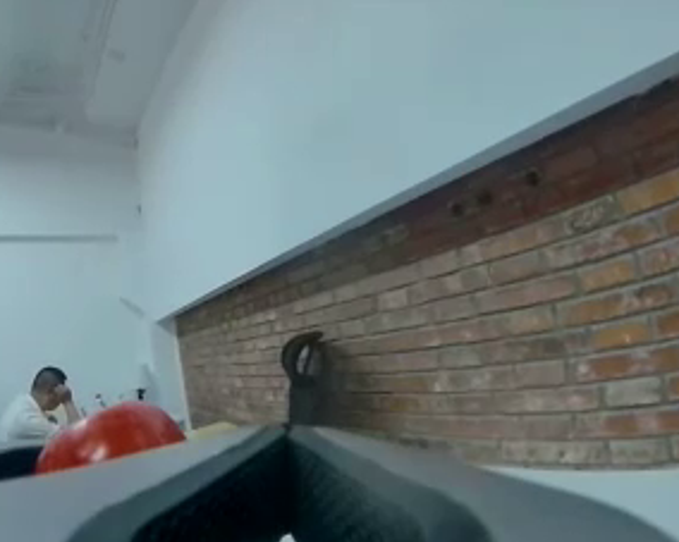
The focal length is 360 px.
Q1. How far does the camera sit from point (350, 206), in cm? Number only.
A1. 91.9

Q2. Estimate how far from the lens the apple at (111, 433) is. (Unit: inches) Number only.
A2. 5.1

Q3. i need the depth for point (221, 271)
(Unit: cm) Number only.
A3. 148.3

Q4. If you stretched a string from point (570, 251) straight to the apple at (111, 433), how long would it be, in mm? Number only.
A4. 784

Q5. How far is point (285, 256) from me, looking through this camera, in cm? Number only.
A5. 119.2

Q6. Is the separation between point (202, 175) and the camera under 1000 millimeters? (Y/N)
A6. N

